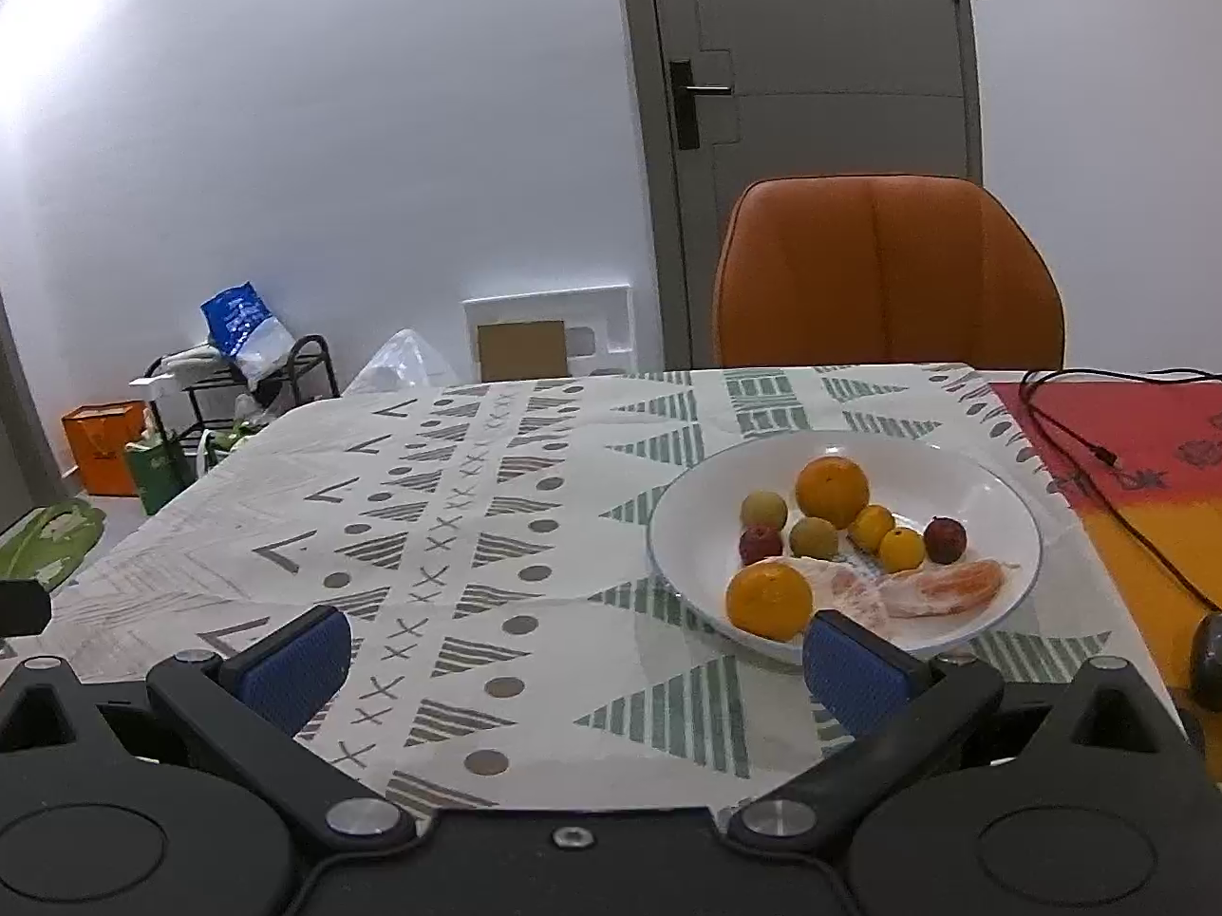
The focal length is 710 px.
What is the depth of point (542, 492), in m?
0.478
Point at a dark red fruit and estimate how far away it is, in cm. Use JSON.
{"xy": [761, 543], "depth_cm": 36.2}
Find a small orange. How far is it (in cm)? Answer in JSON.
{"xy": [766, 594], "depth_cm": 29.6}
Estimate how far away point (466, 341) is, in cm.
196.4
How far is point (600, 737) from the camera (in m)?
0.283
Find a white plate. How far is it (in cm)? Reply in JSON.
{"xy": [924, 482], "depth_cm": 38.2}
